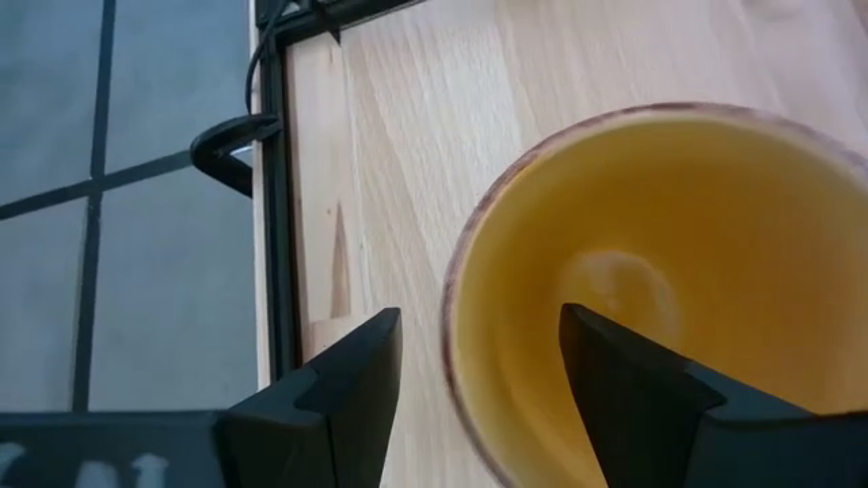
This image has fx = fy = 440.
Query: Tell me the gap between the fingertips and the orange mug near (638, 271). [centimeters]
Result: 5.2
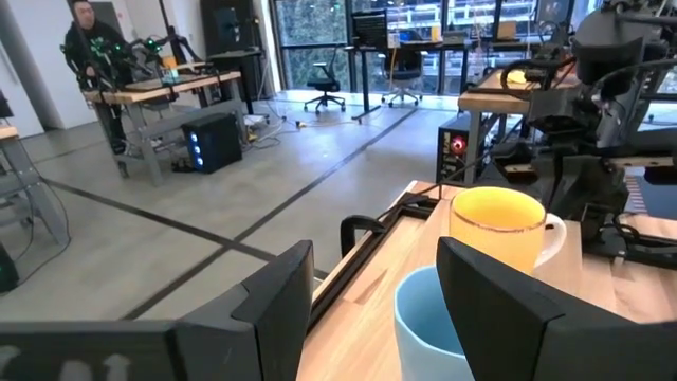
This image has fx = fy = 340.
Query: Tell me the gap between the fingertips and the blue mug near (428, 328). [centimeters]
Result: 18.8
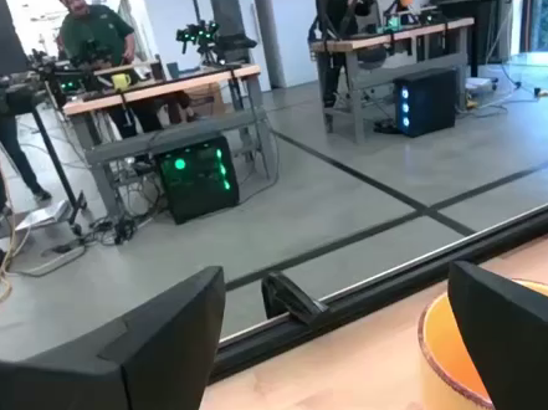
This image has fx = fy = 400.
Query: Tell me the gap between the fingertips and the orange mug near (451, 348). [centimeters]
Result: 13.2
